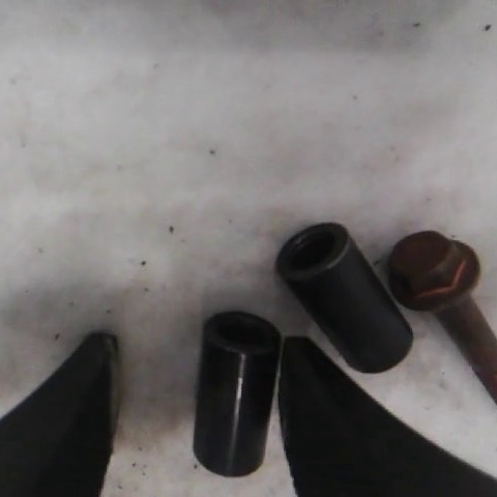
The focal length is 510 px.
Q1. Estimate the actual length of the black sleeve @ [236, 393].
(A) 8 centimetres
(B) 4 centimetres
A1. B

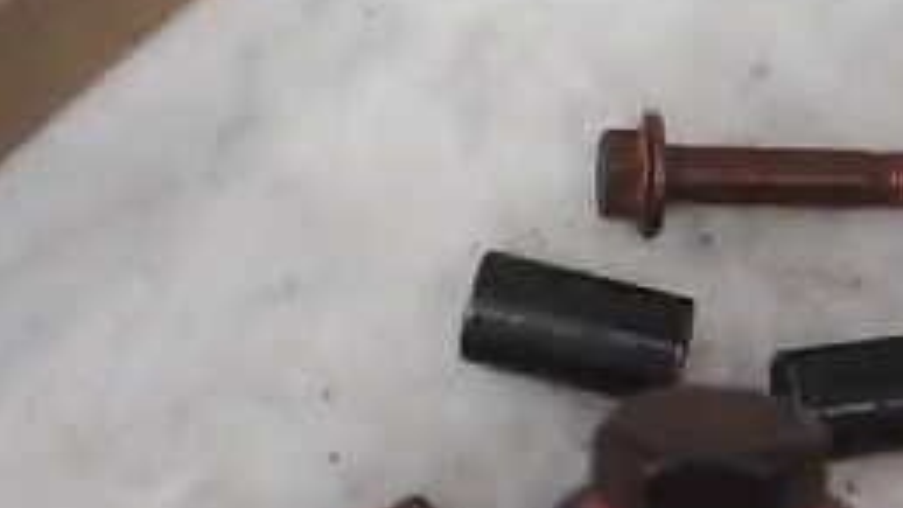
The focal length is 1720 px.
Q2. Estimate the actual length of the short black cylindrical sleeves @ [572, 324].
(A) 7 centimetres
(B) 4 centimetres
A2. B

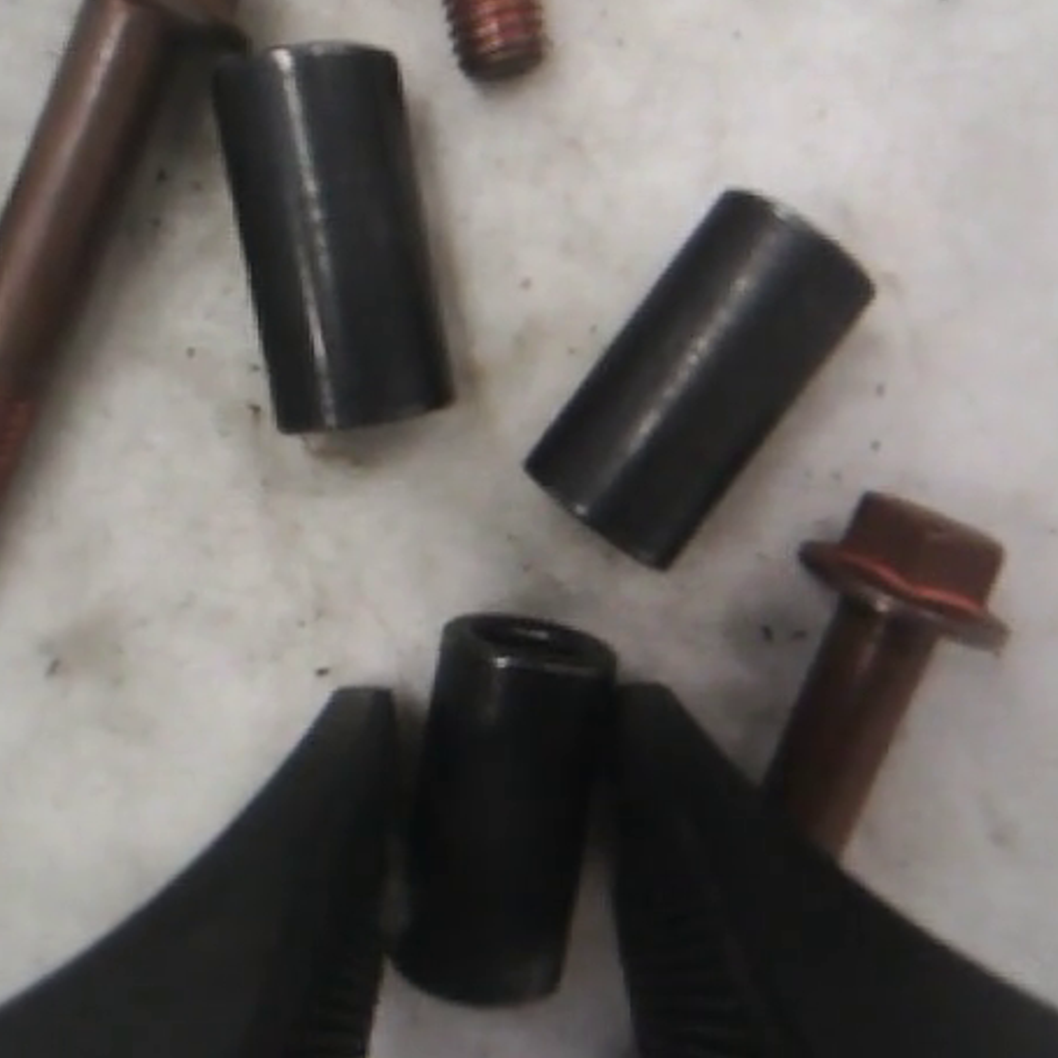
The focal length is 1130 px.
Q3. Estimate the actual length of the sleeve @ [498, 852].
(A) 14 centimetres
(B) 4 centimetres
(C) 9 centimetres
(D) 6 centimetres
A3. B

